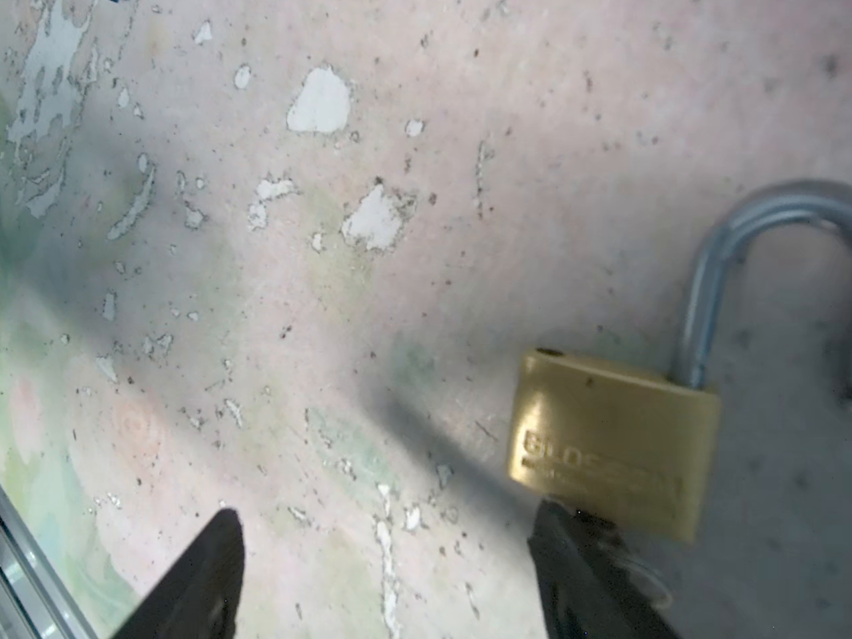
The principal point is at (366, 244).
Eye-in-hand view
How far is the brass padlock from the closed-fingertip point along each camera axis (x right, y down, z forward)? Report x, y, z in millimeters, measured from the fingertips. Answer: 45, -22, -9
